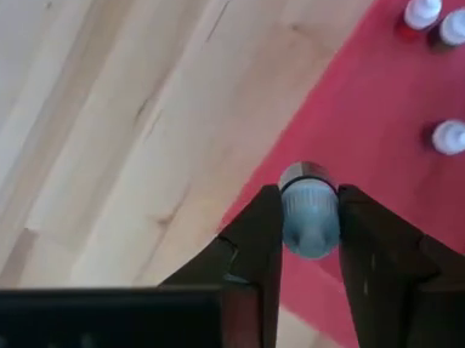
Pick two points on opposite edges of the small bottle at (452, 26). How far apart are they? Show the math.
Physical span ≈ 1.8 cm
Opposite edges: (446, 14), (461, 44)
Span in pixels = √((461 - 446)² + (44 - 14)²) = 34 px
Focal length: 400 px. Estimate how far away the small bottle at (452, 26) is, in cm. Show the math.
Depth = focal length · physical span / span in pixels = 400 · 1.8 / 34 = 21.2 cm
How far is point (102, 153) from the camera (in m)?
0.27
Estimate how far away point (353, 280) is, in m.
0.09
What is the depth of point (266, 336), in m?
0.07
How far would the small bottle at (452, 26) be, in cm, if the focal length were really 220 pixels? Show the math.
Depth = focal length · physical span / span in pixels = 220 · 1.8 / 34 = 11.6 cm
